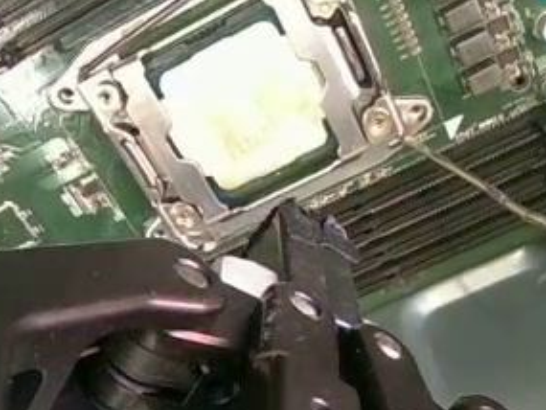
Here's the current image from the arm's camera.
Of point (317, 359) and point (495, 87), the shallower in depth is point (317, 359).
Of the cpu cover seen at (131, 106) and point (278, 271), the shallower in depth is point (278, 271).
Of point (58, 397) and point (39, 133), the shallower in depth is point (58, 397).
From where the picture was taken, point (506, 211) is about 0.261 m away.
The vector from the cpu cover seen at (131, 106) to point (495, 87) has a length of 0.112 m.
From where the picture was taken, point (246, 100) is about 0.233 m away.
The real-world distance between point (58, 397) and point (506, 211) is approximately 0.194 m.
